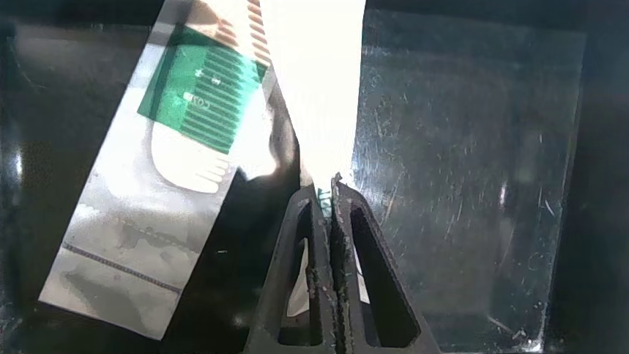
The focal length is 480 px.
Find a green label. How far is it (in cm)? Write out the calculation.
Location: (206, 80)
Edge pixels: (157, 67), (246, 109)
Size in pixels = √((246 − 157)² + (109 − 67)²) = 98 px
True size ≈ 2.8 cm
Depth = focal length × true size ÷ size in pixels = 480 × 2.8 ÷ 98 = 13.7 cm
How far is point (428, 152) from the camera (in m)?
0.16
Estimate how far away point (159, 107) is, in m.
0.14
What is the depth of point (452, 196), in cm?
16.3
